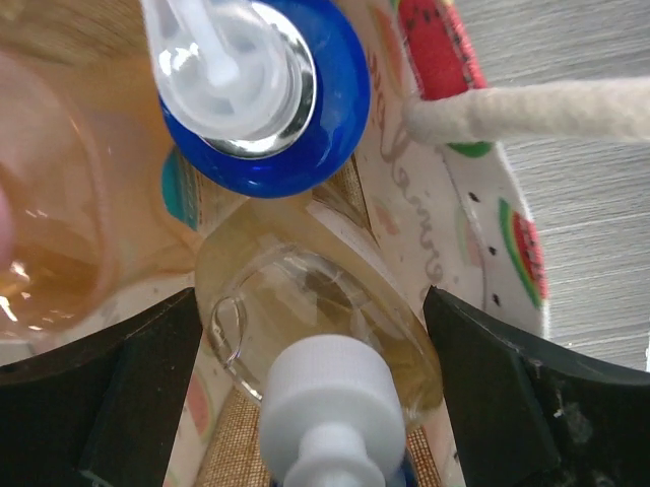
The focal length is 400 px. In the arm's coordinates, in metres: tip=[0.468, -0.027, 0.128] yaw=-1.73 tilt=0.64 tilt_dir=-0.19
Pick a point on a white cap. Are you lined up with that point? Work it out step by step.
White cap: at (332, 431)
Going straight down, the gripper lands at: (313, 295)
Offset right in the image ≈ 0.003 m
Offset up in the image ≈ 0.002 m
Image right, in the arm's axes = (cos(yaw), sin(yaw)) = (cos(-1.73), sin(-1.73)) = (-0.159, -0.987)
Image up, in the arm's axes = (-sin(yaw), cos(yaw)) = (0.987, -0.159)
Move = offset right * image right + offset up * image up = 0.003 * (-0.159, -0.987) + 0.002 * (0.987, -0.159) = (0.001, -0.003) m
New position = tip + move = (0.468, -0.027) + (0.001, -0.003) = (0.469, -0.030) m
Distance to move = sqrt(0.001^2 + (-0.003)^2) = 0.003 m
Lined up (within 0.02 m)? 0.003 < 0.02, so yes
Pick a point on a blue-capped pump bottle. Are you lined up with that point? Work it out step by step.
Blue-capped pump bottle: at (262, 81)
Going straight down, the gripper lands at: (313, 295)
Offset right in the image ≈ -0.009 m
Offset up in the image ≈ 0.062 m
Image right, in the arm's axes = (cos(yaw), sin(yaw)) = (cos(-1.73), sin(-1.73)) = (-0.159, -0.987)
Image up, in the arm's axes = (-sin(yaw), cos(yaw)) = (0.987, -0.159)
Move = offset right * image right + offset up * image up = -0.009 * (-0.159, -0.987) + 0.062 * (0.987, -0.159) = (0.063, -0.001) m
New position = tip + move = (0.468, -0.027) + (0.063, -0.001) = (0.531, -0.028) m
Distance to move = sqrt(0.063^2 + (-0.001)^2) = 0.063 m
Lined up (within 0.02 m)? 0.063 >= 0.02, so no
